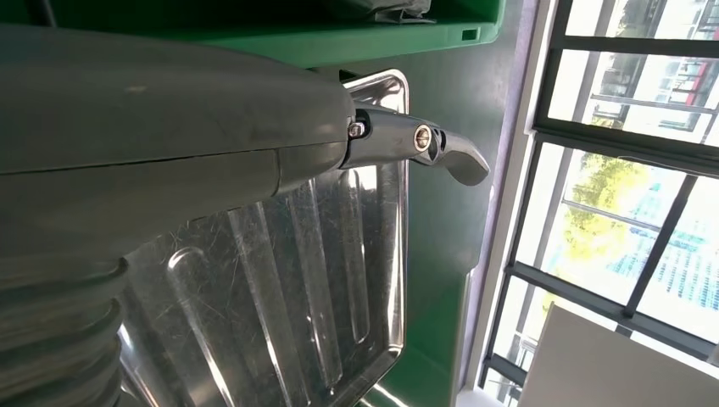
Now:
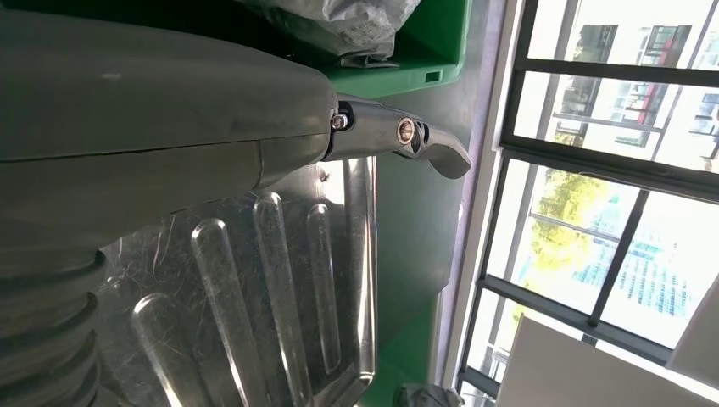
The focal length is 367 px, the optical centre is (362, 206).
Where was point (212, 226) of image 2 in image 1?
hidden
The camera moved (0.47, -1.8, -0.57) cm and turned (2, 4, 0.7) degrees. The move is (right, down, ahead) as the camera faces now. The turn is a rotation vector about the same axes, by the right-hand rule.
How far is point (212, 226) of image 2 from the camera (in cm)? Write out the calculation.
Match in image 1: hidden, so can't triangulate
Estimated depth ≈ 23.1 cm
